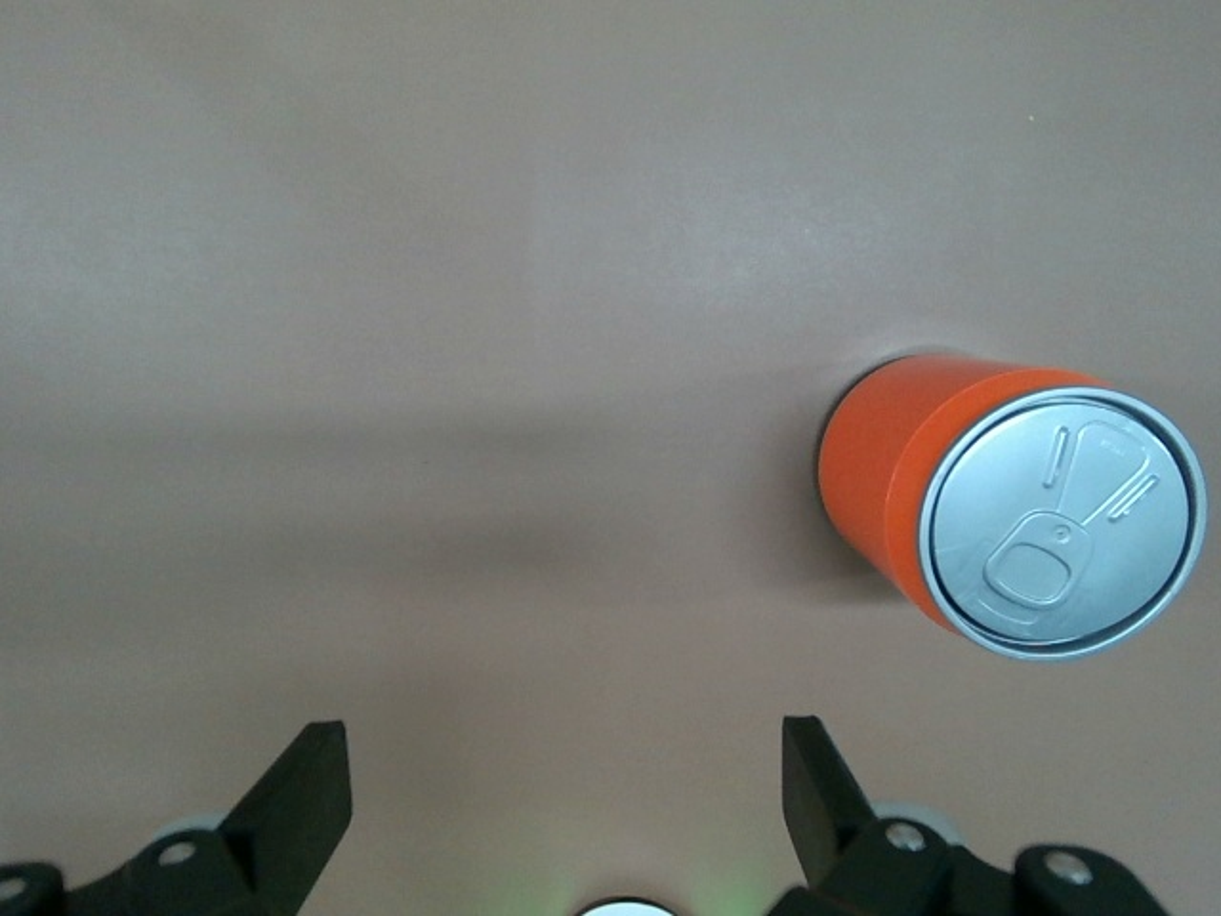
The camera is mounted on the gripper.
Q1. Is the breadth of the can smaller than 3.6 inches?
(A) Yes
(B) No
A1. B

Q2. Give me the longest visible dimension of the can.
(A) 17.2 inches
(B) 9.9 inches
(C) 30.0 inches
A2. B

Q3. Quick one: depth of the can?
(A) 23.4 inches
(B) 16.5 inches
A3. B

